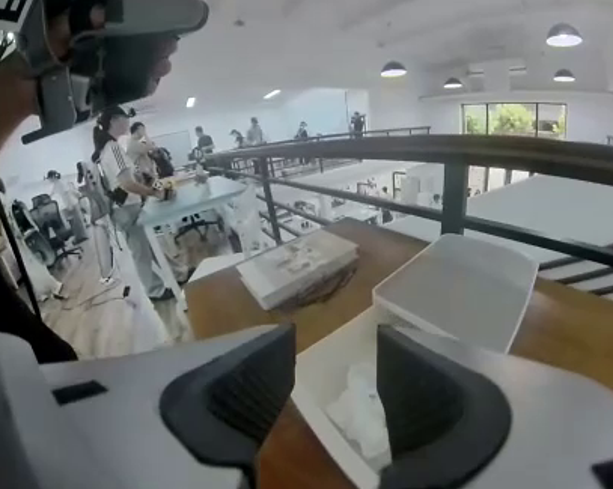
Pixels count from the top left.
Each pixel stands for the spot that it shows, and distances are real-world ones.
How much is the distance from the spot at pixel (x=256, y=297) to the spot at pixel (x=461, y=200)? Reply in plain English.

It's about 23.4 inches.

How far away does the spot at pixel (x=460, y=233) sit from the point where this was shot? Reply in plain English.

22.4 inches from the camera.

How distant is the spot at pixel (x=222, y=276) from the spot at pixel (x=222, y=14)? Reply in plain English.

Best guess: 200.2 inches.

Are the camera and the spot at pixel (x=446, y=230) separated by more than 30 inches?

No

